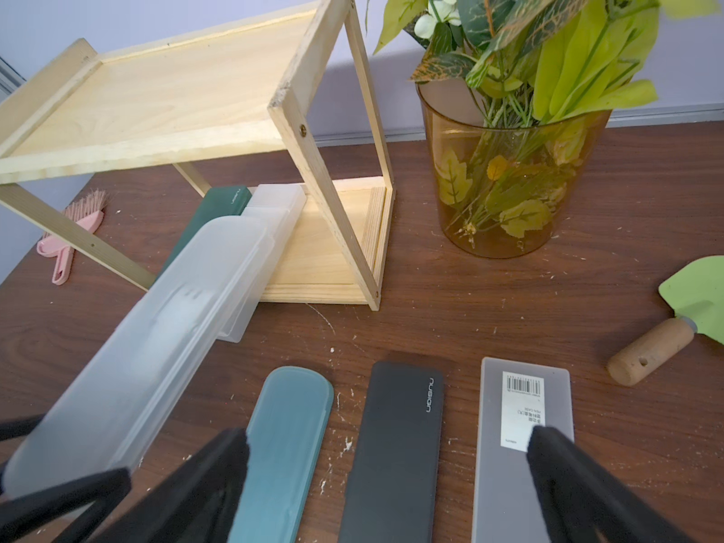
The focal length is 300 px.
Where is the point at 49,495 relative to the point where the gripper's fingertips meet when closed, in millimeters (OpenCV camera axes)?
(-155, 50, 58)

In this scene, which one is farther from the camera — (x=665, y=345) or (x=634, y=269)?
(x=634, y=269)

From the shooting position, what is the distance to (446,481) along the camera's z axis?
0.255m

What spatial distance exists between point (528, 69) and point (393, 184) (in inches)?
8.68

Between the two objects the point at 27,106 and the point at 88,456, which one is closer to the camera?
the point at 88,456

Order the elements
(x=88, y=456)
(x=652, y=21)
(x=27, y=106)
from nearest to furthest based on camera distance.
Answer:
1. (x=652, y=21)
2. (x=88, y=456)
3. (x=27, y=106)

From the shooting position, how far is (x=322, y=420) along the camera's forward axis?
0.297m

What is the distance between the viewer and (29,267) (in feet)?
1.990

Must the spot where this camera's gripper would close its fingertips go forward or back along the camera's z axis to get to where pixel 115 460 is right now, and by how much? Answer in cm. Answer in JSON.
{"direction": "forward", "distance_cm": 9.1}

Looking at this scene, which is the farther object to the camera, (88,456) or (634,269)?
(634,269)

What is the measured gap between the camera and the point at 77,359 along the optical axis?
445 millimetres

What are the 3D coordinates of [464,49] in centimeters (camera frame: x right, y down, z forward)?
(9.2, -18.5, 26.9)

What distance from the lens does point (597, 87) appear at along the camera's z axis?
198mm

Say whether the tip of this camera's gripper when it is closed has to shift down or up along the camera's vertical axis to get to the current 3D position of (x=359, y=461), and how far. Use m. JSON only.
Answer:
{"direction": "down", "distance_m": 0.101}

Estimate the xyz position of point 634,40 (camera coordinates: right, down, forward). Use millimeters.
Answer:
(162, -128, 174)

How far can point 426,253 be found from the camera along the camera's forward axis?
37.9 cm

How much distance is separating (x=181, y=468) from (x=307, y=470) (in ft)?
0.774

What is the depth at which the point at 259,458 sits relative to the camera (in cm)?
29.1

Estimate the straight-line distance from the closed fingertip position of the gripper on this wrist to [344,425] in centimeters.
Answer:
22.5

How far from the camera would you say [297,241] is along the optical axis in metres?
0.424

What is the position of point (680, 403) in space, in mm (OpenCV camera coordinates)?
(260, 101, 238)

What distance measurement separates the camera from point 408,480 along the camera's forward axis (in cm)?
24.4

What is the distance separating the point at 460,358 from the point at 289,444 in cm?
18.2

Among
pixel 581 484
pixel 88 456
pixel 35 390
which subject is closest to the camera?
pixel 581 484

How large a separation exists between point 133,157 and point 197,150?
0.051 meters

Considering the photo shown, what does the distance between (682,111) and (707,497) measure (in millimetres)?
430

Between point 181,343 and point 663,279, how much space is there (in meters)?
0.437
